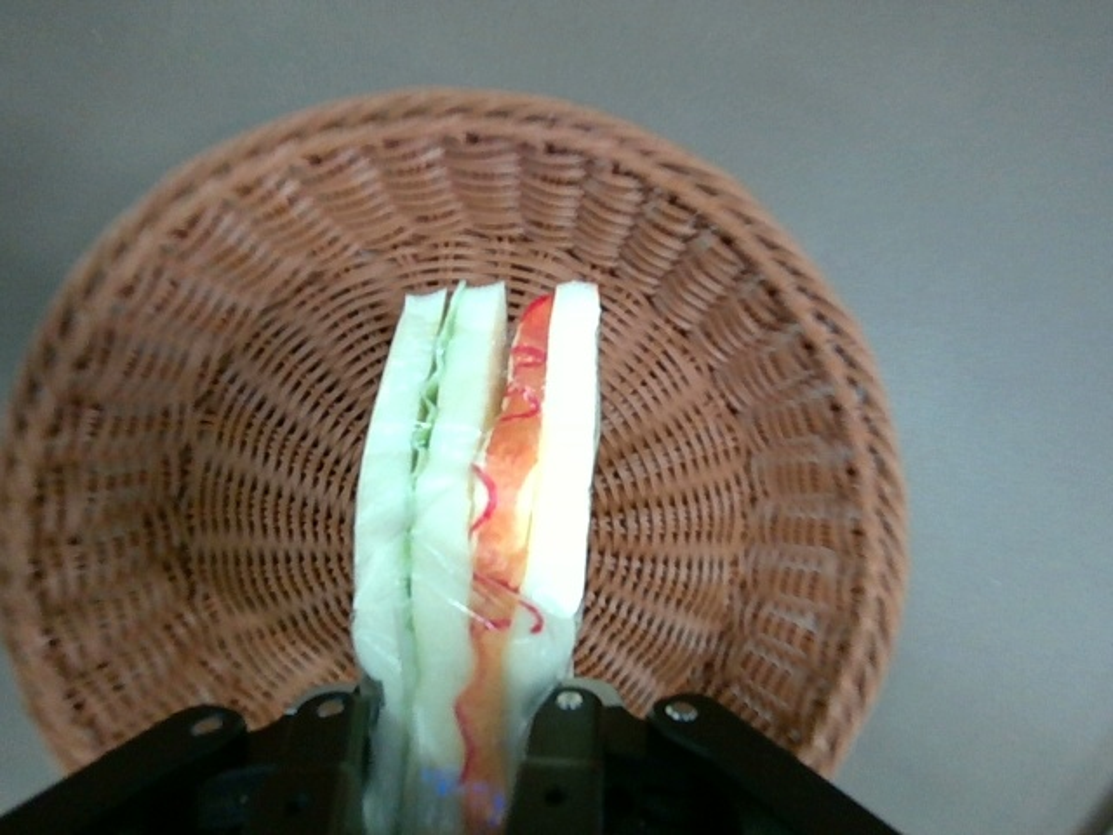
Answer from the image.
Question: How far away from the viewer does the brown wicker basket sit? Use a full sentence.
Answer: Measured from the camera, the brown wicker basket is 0.246 meters away.

